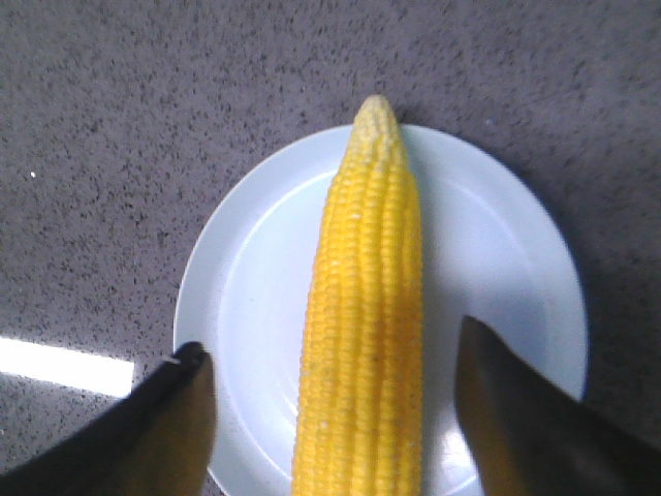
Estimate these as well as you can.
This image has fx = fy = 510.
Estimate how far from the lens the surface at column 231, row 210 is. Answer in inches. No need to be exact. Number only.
10

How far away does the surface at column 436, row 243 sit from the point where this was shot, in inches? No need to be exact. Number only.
9

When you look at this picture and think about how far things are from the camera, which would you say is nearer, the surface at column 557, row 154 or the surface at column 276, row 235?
surface at column 557, row 154

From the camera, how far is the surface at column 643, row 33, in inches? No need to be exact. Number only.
8

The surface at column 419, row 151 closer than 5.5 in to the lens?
Nope.

